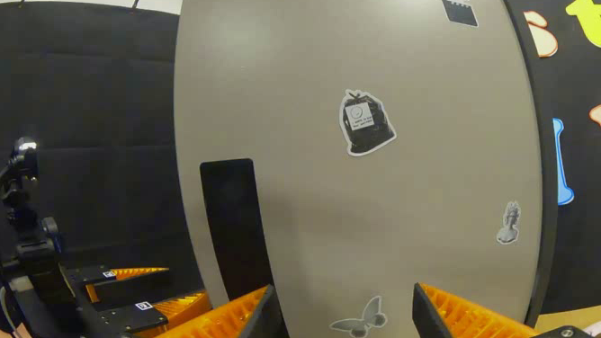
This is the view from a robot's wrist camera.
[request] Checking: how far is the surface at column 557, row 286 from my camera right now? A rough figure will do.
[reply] 549 millimetres.
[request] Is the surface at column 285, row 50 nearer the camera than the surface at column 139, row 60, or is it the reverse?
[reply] The surface at column 285, row 50.
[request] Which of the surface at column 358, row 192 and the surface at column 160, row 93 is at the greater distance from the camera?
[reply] The surface at column 160, row 93.
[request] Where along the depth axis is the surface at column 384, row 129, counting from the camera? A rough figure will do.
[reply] 197 millimetres.
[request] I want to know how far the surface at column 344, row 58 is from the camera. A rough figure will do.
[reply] 193 millimetres.
